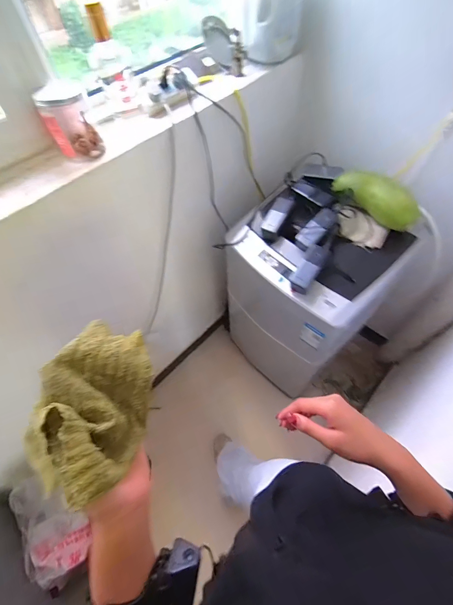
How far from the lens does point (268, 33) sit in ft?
2.35

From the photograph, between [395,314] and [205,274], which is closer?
[395,314]

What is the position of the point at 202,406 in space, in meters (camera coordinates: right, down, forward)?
(-0.127, 0.555, 1.513)

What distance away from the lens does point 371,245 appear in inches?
31.08

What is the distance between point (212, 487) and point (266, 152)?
1.63m

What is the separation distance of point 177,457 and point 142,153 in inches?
52.87

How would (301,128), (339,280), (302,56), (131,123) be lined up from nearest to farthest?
1. (131,123)
2. (339,280)
3. (302,56)
4. (301,128)

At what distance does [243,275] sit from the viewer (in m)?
0.93

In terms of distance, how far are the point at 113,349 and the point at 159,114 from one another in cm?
64.6

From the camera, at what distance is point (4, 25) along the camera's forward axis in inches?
18.37

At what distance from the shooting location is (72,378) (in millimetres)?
267

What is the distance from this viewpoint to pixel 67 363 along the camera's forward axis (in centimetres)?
27.2

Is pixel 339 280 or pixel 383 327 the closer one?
pixel 339 280

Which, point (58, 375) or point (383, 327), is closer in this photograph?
point (58, 375)

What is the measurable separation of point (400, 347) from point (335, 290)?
68.5 cm

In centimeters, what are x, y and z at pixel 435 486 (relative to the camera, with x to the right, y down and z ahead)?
(23.4, 20.6, 31.7)

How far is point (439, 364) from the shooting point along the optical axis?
115.2 cm

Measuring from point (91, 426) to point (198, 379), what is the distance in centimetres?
130.8

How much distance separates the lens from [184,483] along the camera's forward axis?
1.38 metres

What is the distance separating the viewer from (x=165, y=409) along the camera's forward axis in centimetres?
143.3

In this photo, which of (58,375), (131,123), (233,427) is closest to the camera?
(58,375)

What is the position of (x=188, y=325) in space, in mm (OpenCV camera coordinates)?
(-204, 122, 1519)

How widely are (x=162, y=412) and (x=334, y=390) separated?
855 millimetres
